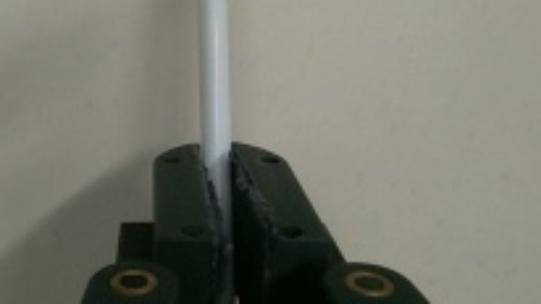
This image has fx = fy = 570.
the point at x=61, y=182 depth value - 11.4 centimeters
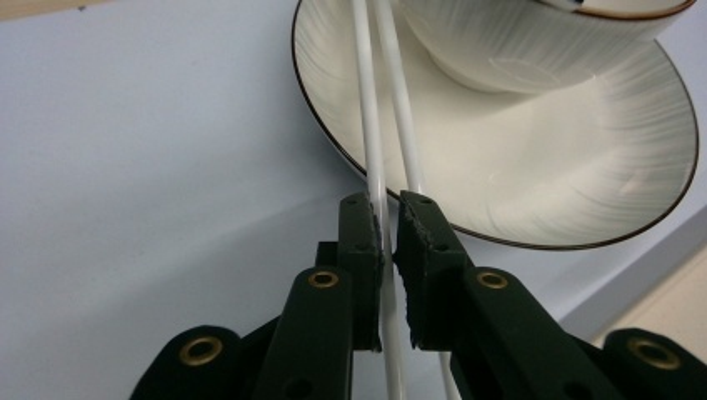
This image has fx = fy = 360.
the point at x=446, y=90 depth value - 17.7 centimeters
